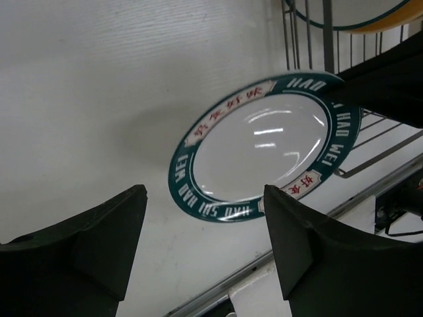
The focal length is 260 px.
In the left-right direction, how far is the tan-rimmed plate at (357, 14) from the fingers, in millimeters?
About 168 mm to the right.
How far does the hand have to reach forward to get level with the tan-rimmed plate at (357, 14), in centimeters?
Approx. 22.7 cm.
